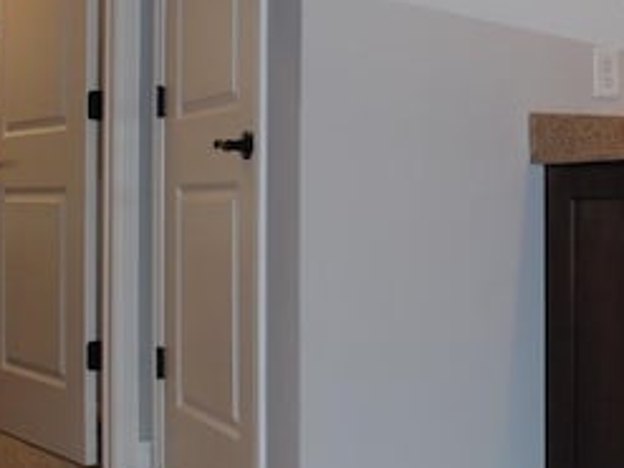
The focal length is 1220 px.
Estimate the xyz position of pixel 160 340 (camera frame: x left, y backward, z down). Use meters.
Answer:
(0.40, -3.45, 0.28)

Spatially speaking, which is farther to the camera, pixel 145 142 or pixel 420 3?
pixel 145 142

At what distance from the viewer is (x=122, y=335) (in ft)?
11.6

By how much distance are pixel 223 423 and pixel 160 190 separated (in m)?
0.76

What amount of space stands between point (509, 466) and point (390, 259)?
0.53 metres

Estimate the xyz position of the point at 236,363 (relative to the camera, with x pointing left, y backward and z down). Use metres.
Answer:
(0.17, -2.87, 0.29)

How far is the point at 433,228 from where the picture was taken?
2.58 meters

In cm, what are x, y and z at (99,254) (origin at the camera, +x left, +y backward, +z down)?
(59, -362, 5)

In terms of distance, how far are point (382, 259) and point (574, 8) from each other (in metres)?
0.74

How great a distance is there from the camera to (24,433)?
4.07 metres

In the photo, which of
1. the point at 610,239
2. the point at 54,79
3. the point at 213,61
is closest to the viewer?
the point at 610,239

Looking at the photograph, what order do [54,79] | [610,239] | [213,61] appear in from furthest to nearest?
1. [54,79]
2. [213,61]
3. [610,239]

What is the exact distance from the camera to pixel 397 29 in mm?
2547

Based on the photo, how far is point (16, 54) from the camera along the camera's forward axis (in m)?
4.14

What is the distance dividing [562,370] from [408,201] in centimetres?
49

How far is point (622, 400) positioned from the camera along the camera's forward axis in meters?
2.39

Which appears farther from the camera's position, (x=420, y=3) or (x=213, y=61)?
(x=213, y=61)

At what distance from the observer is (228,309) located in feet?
9.53

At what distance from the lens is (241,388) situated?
112 inches

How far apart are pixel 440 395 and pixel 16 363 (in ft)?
6.40

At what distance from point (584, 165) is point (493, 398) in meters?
0.54

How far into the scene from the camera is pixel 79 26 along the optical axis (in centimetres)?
366

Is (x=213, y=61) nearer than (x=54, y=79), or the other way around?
(x=213, y=61)
